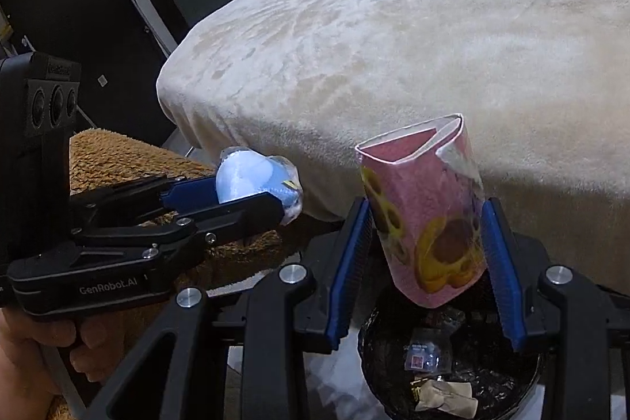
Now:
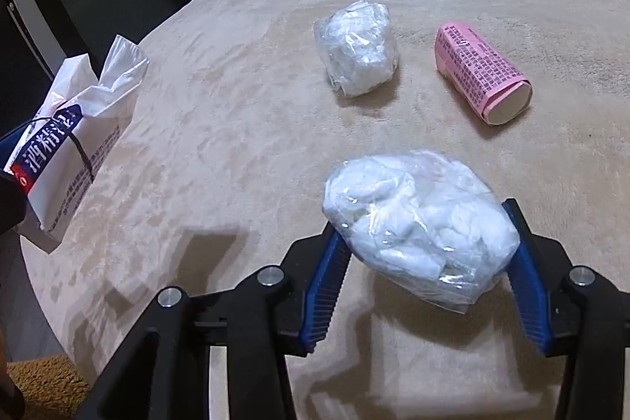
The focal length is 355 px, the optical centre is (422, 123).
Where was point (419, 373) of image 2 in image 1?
[533, 7]
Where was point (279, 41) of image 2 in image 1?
out of view
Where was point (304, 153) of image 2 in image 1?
out of view
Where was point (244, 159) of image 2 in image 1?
out of view
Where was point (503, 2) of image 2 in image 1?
out of view
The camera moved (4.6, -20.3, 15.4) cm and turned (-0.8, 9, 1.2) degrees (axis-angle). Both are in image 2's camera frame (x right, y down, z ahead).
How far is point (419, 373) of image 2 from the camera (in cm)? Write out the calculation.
Match in image 1: (533, 7)
Lens distortion: too large to triangulate
Estimated depth ≈ 12.1 cm
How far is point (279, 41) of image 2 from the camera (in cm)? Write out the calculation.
Match in image 1: out of view, so can't triangulate
Estimated depth ≈ 28.1 cm
